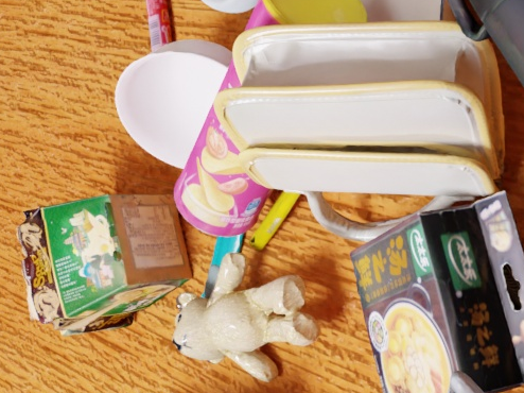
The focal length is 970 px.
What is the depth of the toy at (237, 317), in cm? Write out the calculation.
Edge pixels: (179, 295), (316, 339)
Real size ~ 10.9 cm
Size in the image = sqrt((316 - 179)**2 + (339 - 295)**2) = 144 px
Depth = focal length * real size / size in the image = 970 * 10.9 / 144 = 73.4 cm
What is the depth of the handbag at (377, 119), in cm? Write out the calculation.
Edge pixels: (216, 115), (504, 115)
Real size ~ 18.0 cm
Size in the image = 504 - 216 = 288 px
Depth = focal length * real size / size in the image = 970 * 18.0 / 288 = 60.6 cm
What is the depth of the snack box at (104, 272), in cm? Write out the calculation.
Edge pixels: (23, 276), (186, 247)
Real size ~ 14.3 cm
Size in the image = sqrt((186 - 23)**2 + (276 - 247)**2) = 166 px
Depth = focal length * real size / size in the image = 970 * 14.3 / 166 = 83.6 cm
